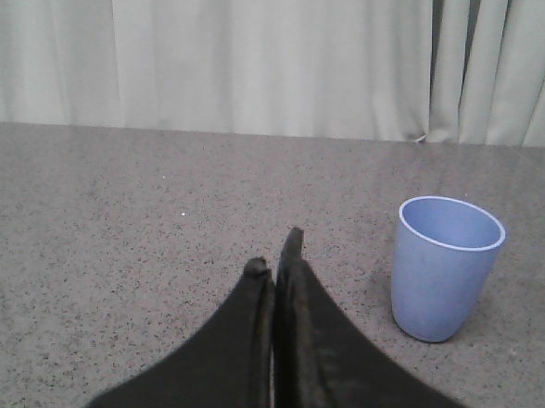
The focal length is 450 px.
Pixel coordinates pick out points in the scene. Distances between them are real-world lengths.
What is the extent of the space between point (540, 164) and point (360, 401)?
0.808 metres

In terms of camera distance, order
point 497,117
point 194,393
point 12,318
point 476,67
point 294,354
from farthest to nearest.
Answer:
point 497,117, point 476,67, point 12,318, point 294,354, point 194,393

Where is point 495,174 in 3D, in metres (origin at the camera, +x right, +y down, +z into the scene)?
(0.344, -0.046, 0.698)

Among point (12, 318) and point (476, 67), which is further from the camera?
point (476, 67)

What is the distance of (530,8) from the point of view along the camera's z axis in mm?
699

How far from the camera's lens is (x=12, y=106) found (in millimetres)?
769

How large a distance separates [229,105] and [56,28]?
28.8cm

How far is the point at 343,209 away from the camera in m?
0.576

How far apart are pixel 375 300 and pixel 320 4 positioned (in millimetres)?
479

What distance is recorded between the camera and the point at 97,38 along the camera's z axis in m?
0.715

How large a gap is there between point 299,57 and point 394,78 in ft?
0.536

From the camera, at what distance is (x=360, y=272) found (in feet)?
1.525

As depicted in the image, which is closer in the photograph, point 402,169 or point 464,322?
point 464,322

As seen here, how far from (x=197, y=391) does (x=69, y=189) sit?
57.9 cm

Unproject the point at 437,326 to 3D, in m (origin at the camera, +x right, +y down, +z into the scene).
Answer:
(0.133, 0.098, 0.369)

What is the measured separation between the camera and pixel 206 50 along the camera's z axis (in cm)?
72.6

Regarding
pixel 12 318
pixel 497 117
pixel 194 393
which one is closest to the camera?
pixel 194 393

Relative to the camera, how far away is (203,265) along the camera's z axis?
46.1cm

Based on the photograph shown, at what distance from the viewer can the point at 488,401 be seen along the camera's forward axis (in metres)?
0.337

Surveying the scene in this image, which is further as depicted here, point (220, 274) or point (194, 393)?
point (220, 274)

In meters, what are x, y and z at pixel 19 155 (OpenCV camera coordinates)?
(-0.360, -0.069, 0.661)

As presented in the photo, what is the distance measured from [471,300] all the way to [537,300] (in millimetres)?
132

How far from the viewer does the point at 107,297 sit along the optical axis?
1.358 feet
